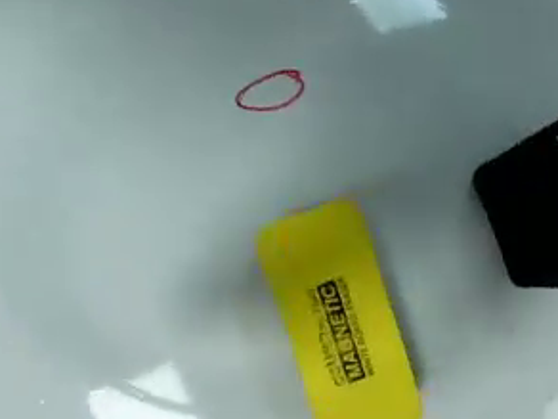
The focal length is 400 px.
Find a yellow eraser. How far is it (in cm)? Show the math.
Pixel: (316, 253)
Edges: (292, 342), (390, 309)
Apparent size = √((390 - 292)² + (342 - 309)²) = 103 px
True size ≈ 4.6 cm
Depth = focal length · true size / apparent size = 400 · 4.6 / 103 = 17.9 cm
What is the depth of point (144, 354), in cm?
20.3
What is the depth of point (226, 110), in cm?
20.7
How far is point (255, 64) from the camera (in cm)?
20.7
